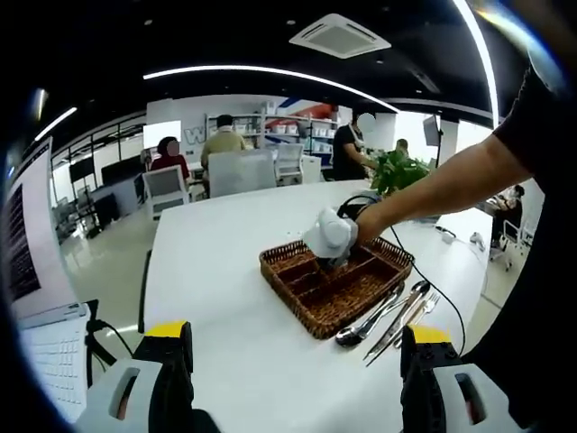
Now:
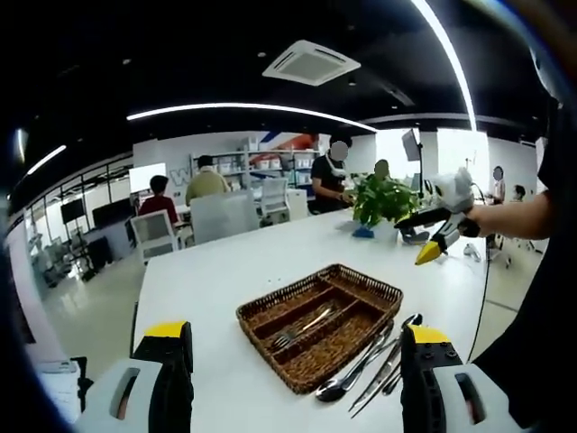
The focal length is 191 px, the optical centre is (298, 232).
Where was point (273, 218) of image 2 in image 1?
[285, 182]
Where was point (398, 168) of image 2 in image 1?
[415, 150]
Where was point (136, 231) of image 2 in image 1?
[147, 186]
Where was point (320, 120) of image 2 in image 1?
[342, 92]
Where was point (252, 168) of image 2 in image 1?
[268, 131]
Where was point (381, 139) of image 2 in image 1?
[401, 120]
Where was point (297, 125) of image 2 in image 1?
[318, 95]
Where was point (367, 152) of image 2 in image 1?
[385, 130]
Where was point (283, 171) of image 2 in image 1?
[299, 138]
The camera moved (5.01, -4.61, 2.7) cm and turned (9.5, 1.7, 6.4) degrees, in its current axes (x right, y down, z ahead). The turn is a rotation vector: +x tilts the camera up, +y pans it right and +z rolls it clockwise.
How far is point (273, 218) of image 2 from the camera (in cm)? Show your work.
Match in image 1: (285, 182)
Lens distortion: small
Corrected for the turn = (285, 182) rotated by (-9.5, -1.7, -6.4) degrees = (276, 217)
Disparity in x = 276 - 273 = 3 px, too small to triangulate
Depth ≈ 292.6 cm
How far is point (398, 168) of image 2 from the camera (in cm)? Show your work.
Match in image 1: (415, 150)
Lens distortion: too large to triangulate
Depth ≈ 468.9 cm
